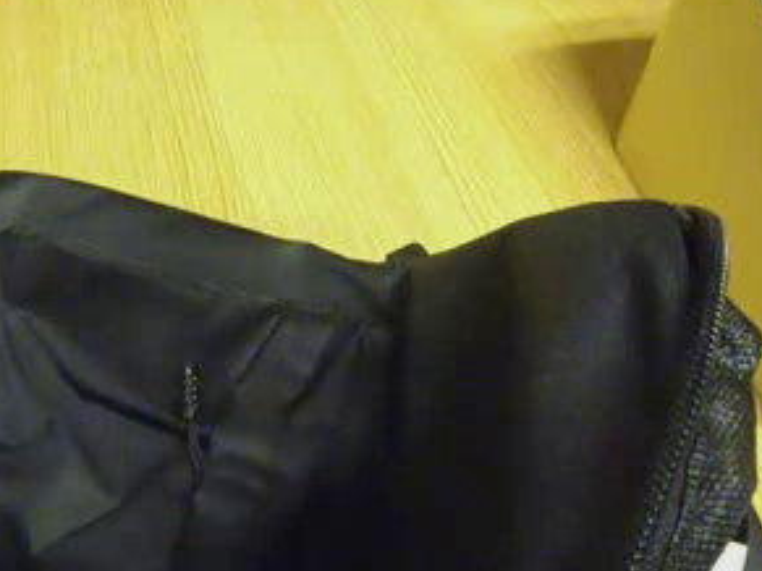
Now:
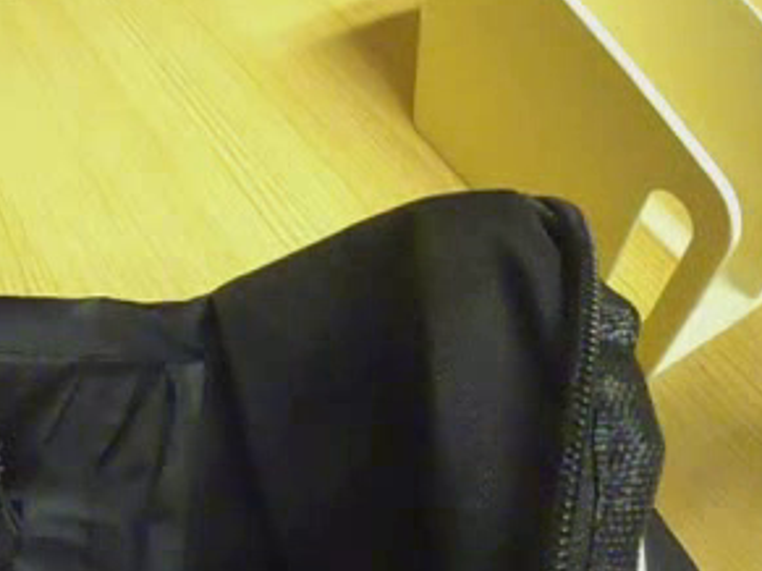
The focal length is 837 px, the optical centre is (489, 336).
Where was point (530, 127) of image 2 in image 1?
[739, 178]
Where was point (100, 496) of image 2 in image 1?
[282, 446]
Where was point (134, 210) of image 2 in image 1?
[340, 171]
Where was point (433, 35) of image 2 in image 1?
[660, 68]
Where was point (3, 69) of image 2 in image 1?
[233, 8]
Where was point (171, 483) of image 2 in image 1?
[335, 433]
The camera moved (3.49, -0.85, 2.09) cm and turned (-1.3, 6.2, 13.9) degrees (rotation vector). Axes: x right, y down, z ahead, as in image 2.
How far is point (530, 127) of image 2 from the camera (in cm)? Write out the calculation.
Same point in image 1: (739, 178)
Lens distortion: too large to triangulate
Depth ~ 37.5 cm
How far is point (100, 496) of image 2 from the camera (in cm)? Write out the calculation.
Same point in image 1: (282, 446)
Lens distortion: too large to triangulate
Depth ~ 27.8 cm
